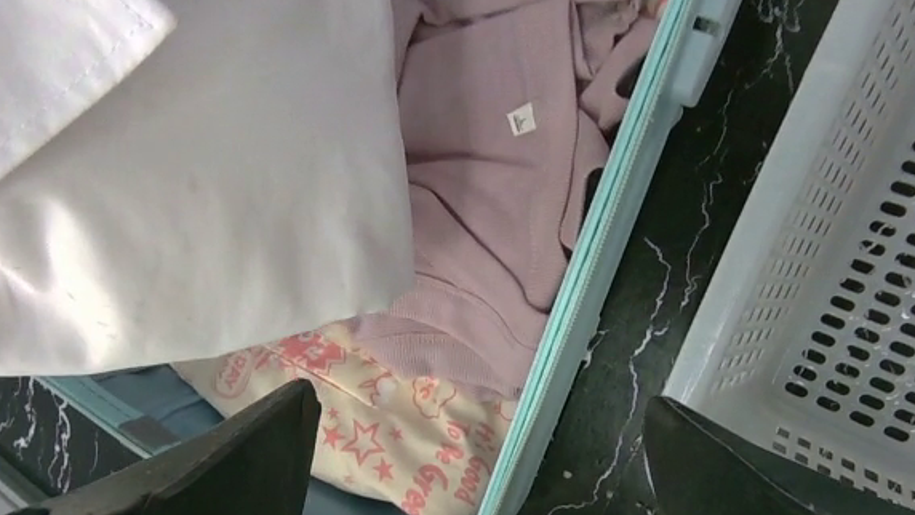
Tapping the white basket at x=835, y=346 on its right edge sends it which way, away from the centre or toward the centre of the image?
Toward the centre
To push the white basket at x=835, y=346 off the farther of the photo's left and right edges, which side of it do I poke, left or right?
Right
